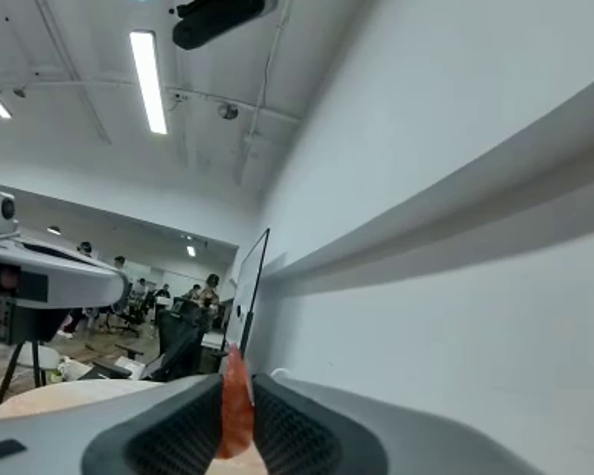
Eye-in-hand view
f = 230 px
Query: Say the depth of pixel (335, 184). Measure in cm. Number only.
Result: 110.2
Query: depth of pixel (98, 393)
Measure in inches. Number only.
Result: 17.1
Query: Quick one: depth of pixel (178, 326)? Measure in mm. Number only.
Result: 1584
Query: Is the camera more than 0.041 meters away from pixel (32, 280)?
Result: yes
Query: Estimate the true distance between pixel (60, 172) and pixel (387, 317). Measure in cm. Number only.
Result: 476.7
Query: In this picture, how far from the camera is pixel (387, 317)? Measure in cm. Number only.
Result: 75.4
